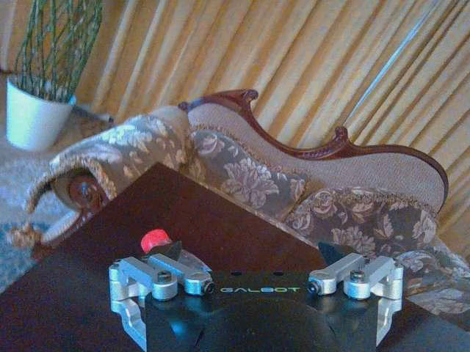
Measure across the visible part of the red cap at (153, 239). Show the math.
Physical size ≈ 3.2 cm
Endpoints: (141, 245), (167, 234)
Size in pixels = √((167 − 141)² + (245 − 234)²) = 28 px
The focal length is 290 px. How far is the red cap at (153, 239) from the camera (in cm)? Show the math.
Depth = focal length × physical size / size in pixels = 290 × 3.2 / 28 = 33.1 cm
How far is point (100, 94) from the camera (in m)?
2.218
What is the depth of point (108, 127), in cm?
230.3
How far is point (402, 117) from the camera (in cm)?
210.8
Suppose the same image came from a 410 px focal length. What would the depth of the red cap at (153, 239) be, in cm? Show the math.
Depth = focal length × physical size / size in pixels = 410 × 3.2 / 28 = 46.9 cm
